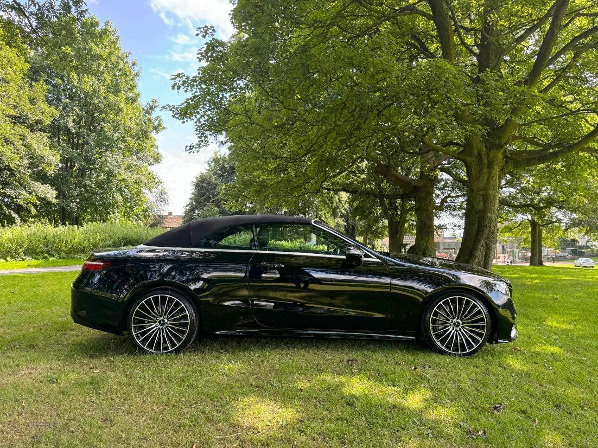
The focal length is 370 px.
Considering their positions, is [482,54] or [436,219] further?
[436,219]

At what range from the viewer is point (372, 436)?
7.95ft

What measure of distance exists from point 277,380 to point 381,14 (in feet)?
31.4

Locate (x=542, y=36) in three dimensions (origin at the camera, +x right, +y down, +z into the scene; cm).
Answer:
(807, -621, 1222)

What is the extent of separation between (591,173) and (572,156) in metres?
2.89

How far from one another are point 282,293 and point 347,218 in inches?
1091

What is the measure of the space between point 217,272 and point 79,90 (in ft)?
104

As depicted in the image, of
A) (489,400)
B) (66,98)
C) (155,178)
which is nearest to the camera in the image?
(489,400)

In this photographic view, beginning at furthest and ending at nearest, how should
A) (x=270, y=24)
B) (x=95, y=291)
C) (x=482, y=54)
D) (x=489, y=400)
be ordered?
(x=482, y=54) → (x=270, y=24) → (x=95, y=291) → (x=489, y=400)

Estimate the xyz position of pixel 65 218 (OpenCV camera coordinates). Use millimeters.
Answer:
(-19136, -475, 30250)

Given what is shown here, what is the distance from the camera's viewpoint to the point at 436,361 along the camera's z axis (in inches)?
151

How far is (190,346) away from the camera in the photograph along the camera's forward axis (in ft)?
14.0

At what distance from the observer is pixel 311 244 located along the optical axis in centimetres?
436

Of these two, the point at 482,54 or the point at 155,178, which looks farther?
the point at 155,178

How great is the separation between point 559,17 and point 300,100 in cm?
660

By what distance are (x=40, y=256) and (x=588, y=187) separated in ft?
99.2

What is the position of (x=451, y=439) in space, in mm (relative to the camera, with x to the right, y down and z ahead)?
(1004, 1419, 2432)

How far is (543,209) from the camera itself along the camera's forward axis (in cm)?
2286

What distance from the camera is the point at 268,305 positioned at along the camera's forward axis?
4.11m

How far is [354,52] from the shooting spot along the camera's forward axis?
8031mm

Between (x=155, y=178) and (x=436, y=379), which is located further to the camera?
(x=155, y=178)

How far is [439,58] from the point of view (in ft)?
28.5

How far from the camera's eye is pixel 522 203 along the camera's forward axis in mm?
22922
